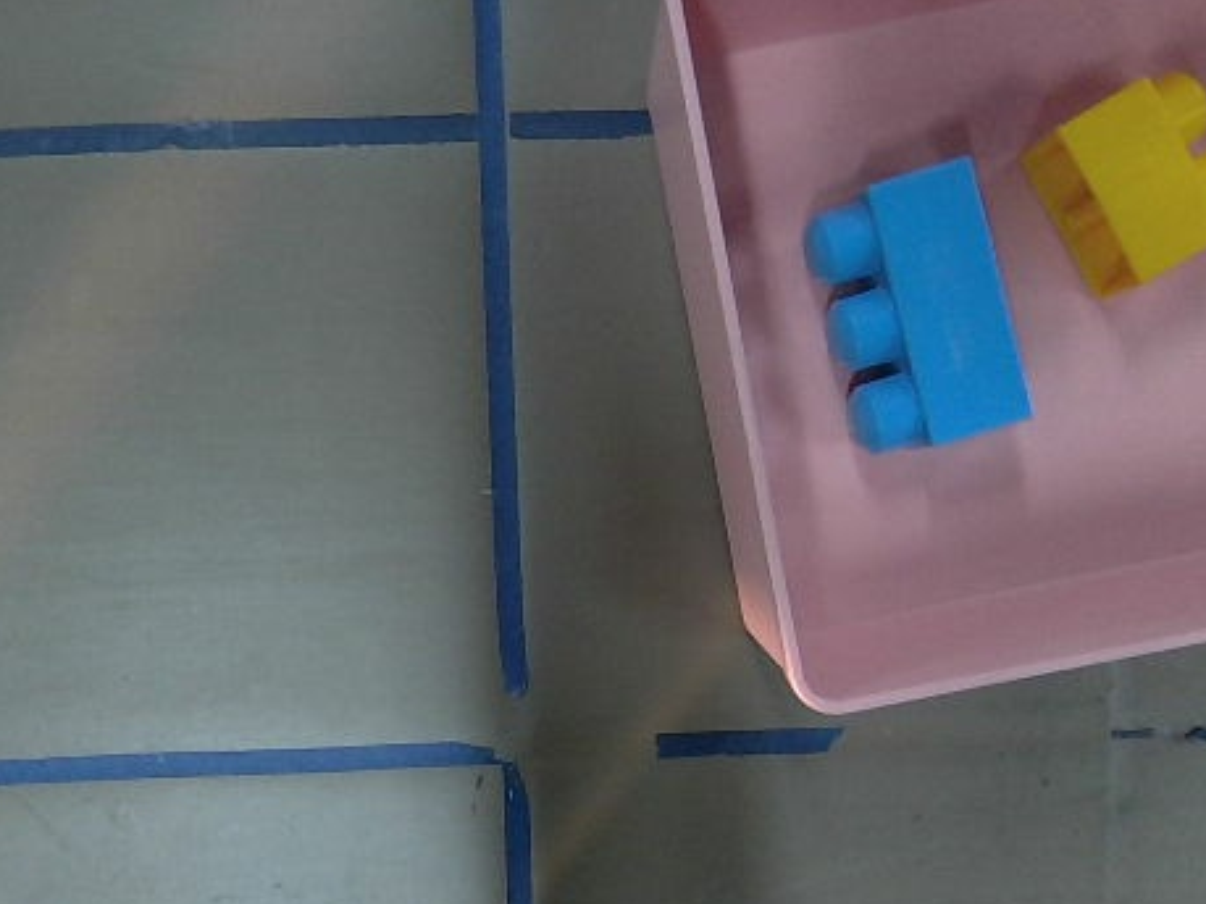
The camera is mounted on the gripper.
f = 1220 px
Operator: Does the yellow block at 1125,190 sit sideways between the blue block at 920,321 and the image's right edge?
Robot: yes
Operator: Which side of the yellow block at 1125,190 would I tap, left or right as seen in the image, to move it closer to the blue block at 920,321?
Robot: right
